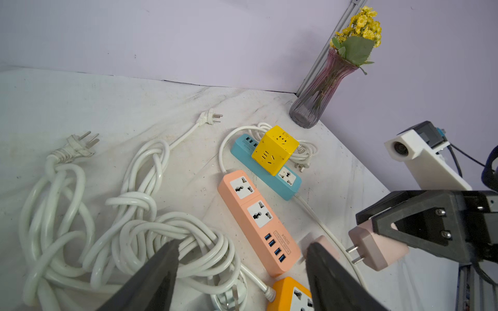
Query: Tell me if the socket strip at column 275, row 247 is up or down from the plug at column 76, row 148 in this photo.
Result: down
Query: Picture the gripper moving 3 in forward the way it points: would its fingertips end up past the socket strip?
Result: no
Query: Does the gripper lie to the left of the plug?
Result: no
Query: Does steering the gripper right carry it away from the socket strip?
Result: no
